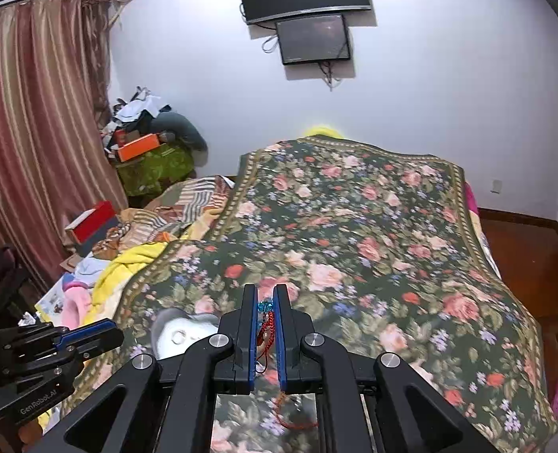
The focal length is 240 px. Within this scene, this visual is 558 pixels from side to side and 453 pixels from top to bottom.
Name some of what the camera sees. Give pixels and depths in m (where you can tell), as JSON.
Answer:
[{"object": "tin", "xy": [176, 333], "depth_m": 0.269}, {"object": "red cord", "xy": [266, 333]}]

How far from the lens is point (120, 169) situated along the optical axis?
1.469 metres

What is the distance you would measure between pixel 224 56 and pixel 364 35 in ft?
2.849

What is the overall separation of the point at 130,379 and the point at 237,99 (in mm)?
1649

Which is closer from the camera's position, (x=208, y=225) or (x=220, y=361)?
(x=220, y=361)

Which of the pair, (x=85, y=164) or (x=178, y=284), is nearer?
(x=178, y=284)

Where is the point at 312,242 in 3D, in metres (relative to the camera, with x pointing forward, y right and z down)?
(0.443, 0.061, 0.029)

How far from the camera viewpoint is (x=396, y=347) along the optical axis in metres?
0.229

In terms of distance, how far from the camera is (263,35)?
1.138 metres

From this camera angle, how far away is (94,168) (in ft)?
4.525

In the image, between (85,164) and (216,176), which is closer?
(216,176)

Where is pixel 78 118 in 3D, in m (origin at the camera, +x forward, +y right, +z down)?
(1.197, -1.425, -0.800)

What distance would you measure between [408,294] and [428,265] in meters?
0.201

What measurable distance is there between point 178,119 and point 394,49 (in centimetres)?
141.9

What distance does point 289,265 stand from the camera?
0.353 m

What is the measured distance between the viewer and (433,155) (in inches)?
27.65

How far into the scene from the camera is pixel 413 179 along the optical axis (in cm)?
64.1

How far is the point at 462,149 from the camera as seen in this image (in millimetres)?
1135
